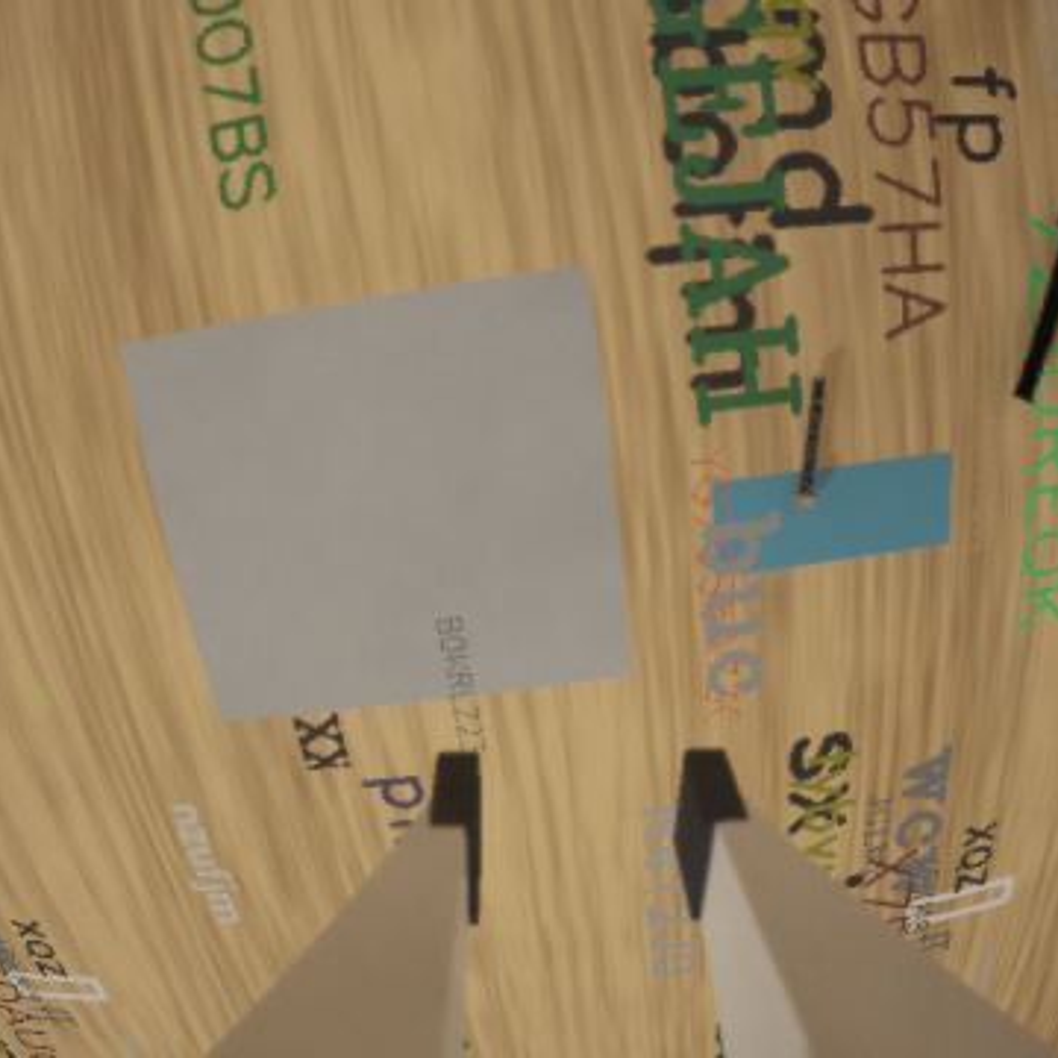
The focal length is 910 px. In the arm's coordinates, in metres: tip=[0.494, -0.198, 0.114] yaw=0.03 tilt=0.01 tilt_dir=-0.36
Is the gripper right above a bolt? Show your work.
Bolt: pixel (812, 439)
Spot straight below the gripper: (556, 606)
Error right in the image ~ 0.052 m
Error up in the image ~ 0.037 m
Image right, in the arm's axes = (cos(yaw), sin(yaw)) = (cos(0.03), sin(0.03)) = (1.000, 0.030)
Image up, in the arm's axes = (-sin(yaw), cos(yaw)) = (-0.030, 1.000)
Move = error right * image right + error up * image up = 0.052 * (1.000, 0.030) + 0.037 * (-0.030, 1.000) = (0.051, 0.039) m
Target = tip + move = (0.494, -0.198) + (0.051, 0.039) = (0.545, -0.159) m
Distance to move = sqrt(0.051**2 + 0.039**2) = 0.064 m
Lined up (within 0.02 m)? 0.064 >= 0.02, so no
